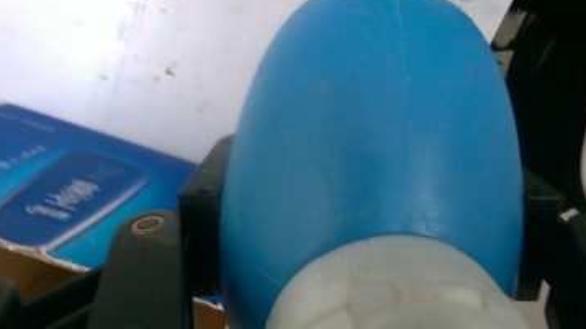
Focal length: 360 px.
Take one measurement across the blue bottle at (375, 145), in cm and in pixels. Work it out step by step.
True size ≈ 6.1 cm
Edge pixels: (230, 165), (512, 127)
Apparent size = √((512 - 230)² + (165 - 127)²) = 285 px
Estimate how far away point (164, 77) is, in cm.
31.8
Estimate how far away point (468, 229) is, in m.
0.065
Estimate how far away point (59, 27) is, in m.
0.302
